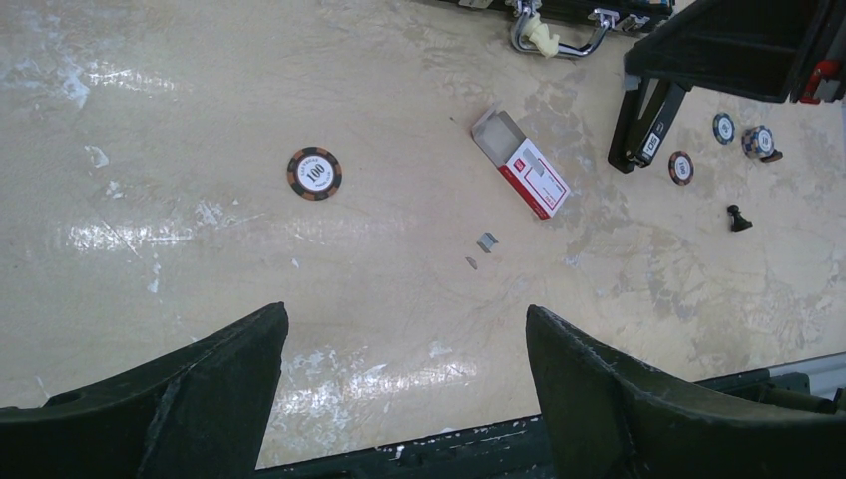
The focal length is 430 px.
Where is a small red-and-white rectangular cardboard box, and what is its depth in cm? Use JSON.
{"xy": [501, 139], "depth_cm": 38.6}
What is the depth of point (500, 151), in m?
0.385
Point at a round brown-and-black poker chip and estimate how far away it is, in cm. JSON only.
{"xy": [315, 174], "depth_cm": 31.9}
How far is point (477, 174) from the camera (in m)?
0.379
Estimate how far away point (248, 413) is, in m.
0.114
